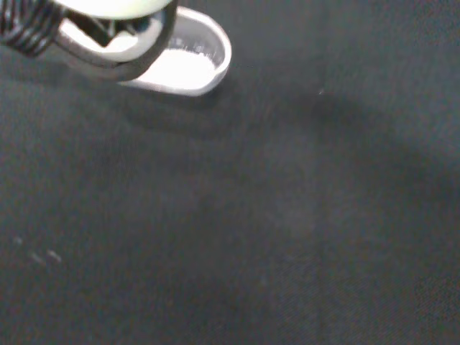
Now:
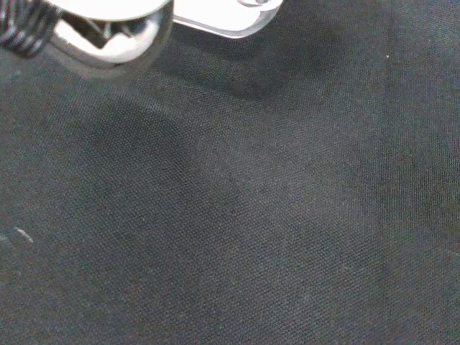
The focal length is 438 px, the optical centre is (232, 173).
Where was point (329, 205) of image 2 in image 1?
[278, 213]
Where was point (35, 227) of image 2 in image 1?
[61, 252]
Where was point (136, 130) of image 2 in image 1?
[128, 172]
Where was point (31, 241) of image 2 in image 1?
[59, 262]
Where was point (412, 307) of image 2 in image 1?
[345, 283]
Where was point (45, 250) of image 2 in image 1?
[70, 267]
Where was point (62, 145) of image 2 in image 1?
[75, 190]
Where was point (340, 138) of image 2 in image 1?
[285, 160]
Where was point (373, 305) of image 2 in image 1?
[314, 285]
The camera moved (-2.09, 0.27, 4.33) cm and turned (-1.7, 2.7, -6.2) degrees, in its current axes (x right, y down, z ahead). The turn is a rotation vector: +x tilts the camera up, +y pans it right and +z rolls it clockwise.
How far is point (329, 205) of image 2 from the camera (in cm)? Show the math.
In image 1: (278, 213)
Lens distortion: small
With the camera's turn undone = (278, 213) rotated by (1.7, -2.7, 6.2) degrees = (253, 203)
Shift in x = 253 - 329 = -76 px
Pixels from centre = 253 - 232 = 21 px
Depth = (focal length * move right - pixels from centre * move ahead) / shift = (438 * (-2.09) - 21 * 4.33) / (-76) = (-915.42 - 90.93) / (-76) = -1006.35 / (-76) = 13.2 cm
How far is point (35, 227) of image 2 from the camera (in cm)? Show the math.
In image 1: (61, 252)
Lens distortion: small
With the camera's turn undone = (61, 252) rotated by (1.7, -2.7, 6.2) degrees = (31, 220)
Shift in y = 220 - 227 = -7 px, too small to triangulate
Estimated depth ≈ 11.6 cm
